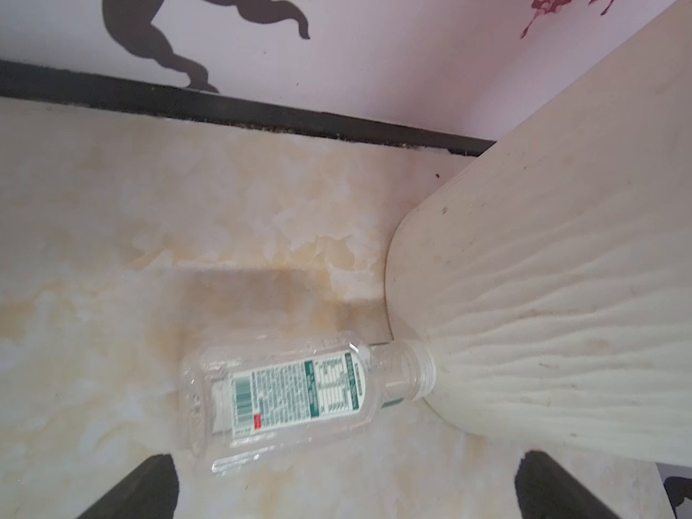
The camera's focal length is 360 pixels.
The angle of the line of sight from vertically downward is 39°.
